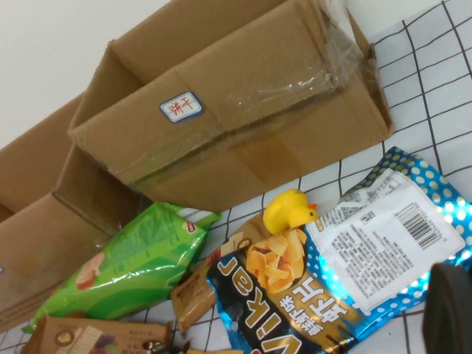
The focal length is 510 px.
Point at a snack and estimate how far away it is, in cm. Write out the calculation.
Position in the image: (369, 252)
Edges: (229, 337), (459, 193)
Span in pixels = √((459 − 229)² + (337 − 193)²) = 271 px
True span ≈ 22.2 cm
Distance from the camera = focal length × true span ÷ span in pixels = 510 × 22.2 ÷ 271 = 41.8 cm
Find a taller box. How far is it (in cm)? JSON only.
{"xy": [247, 88], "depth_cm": 46.1}
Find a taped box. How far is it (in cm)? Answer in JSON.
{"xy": [60, 206], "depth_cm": 54.8}
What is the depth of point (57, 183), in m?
0.543
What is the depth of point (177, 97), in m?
0.471
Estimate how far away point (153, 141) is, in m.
0.513
